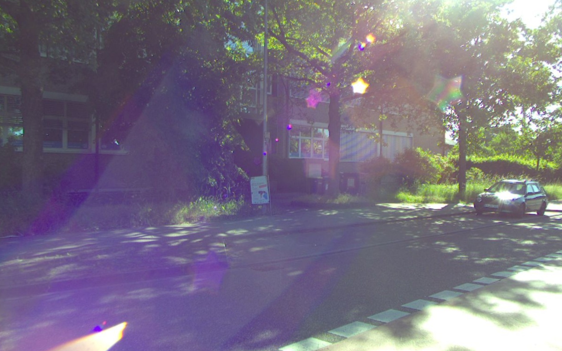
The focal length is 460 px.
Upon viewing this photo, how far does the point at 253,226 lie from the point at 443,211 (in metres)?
9.15

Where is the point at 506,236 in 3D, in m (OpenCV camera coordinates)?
(5.76, 1.50, 12.59)

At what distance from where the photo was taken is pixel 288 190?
23772 millimetres

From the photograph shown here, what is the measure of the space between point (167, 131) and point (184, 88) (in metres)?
1.44

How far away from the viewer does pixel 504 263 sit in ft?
28.0

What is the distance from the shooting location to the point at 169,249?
818cm

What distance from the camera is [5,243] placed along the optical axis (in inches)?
320

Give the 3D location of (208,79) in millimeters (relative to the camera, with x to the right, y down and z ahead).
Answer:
(-2288, -2886, 14343)

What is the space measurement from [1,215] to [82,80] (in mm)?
8771

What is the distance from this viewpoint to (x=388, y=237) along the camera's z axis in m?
11.7

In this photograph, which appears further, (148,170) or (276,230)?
(148,170)

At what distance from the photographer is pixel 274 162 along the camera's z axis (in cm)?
2445

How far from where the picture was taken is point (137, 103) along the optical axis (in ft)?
50.4

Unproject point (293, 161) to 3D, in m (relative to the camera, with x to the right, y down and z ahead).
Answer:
(0.62, -0.72, 25.37)

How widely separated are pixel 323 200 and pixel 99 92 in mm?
9258

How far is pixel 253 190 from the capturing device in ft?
49.0

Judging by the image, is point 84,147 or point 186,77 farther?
point 84,147

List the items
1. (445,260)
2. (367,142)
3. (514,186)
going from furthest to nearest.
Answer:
1. (367,142)
2. (514,186)
3. (445,260)

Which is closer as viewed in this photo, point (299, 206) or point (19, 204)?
point (19, 204)

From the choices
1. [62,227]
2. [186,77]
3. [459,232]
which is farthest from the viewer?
[186,77]

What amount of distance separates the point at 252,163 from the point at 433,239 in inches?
496

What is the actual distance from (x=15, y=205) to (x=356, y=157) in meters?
26.9

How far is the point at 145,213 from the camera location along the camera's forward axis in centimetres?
1171
